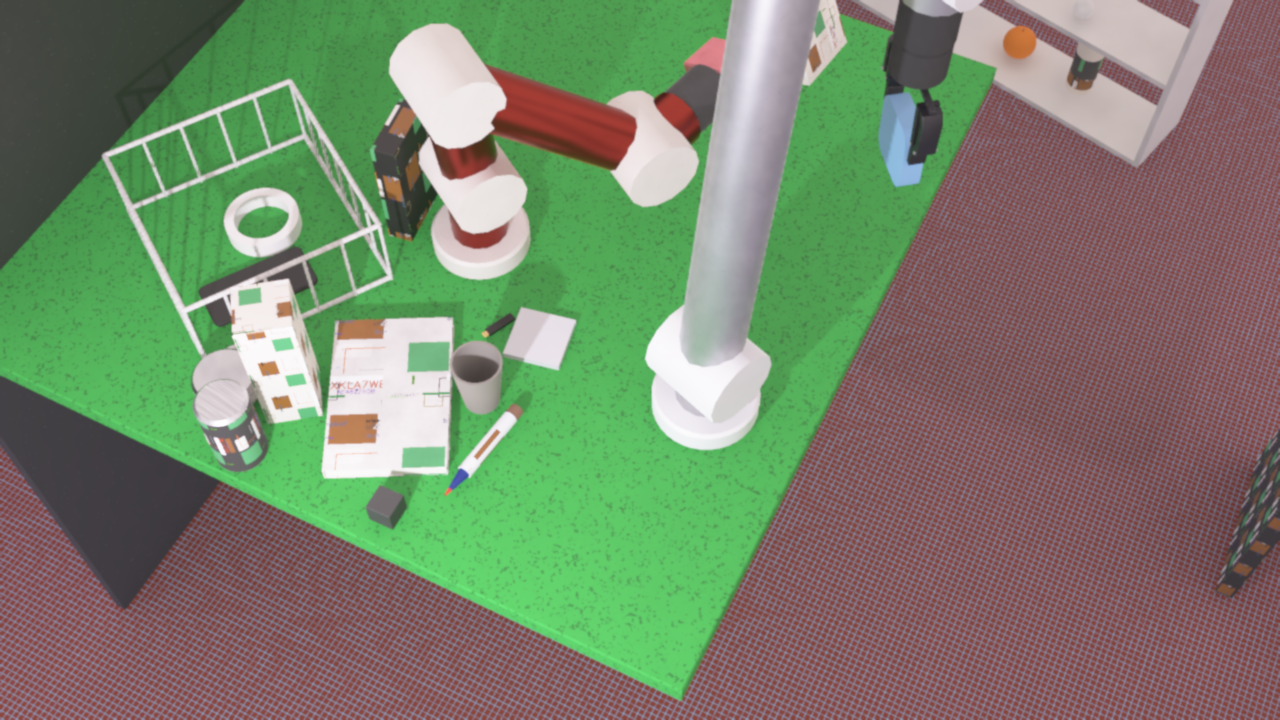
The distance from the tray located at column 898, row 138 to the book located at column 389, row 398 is 0.7 meters.
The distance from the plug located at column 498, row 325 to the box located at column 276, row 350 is 0.3 meters.
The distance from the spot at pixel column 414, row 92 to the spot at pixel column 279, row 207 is 0.4 meters.
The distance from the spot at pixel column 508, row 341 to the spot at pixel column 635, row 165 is 0.3 meters.
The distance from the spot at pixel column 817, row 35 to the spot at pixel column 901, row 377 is 1.1 meters.
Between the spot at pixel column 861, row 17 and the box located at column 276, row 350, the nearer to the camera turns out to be the box located at column 276, row 350.
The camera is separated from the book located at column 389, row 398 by 1.9 meters.
